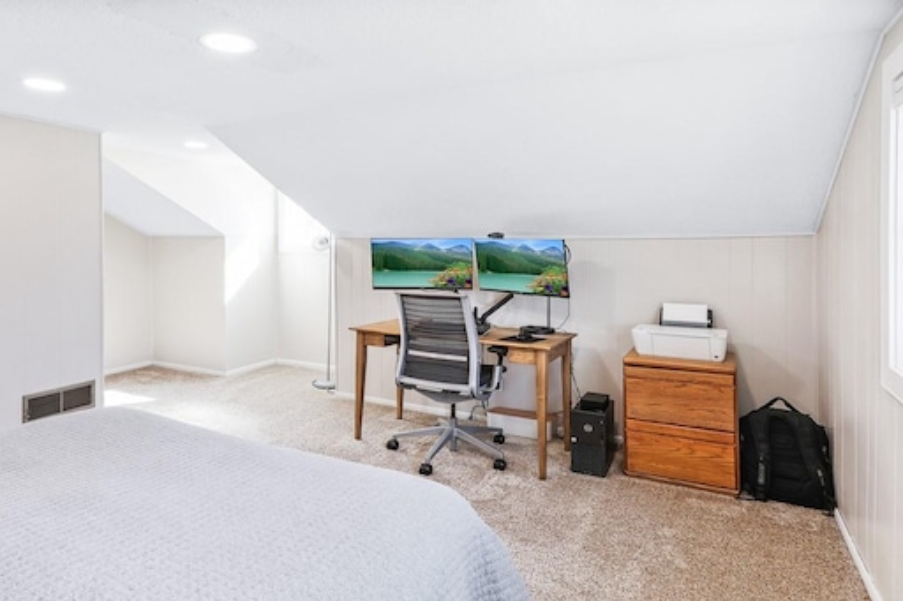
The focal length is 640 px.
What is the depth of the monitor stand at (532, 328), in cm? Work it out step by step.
Edges: (547, 296), (547, 335)
Actual size ≈ 24.1 cm
Apparent size = 335 − 296 = 39 px
Distance from the camera = focal length × actual size ÷ apparent size = 640 × 24.1 ÷ 39 = 395.5 cm
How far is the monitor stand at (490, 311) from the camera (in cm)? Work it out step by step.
Edges: (510, 292), (478, 335)
Actual size ≈ 34.3 cm
Apparent size = √((510 − 478)² + (335 − 292)²) = 54 px
Distance from the camera = focal length × actual size ÷ apparent size = 640 × 34.3 ÷ 54 = 406.5 cm
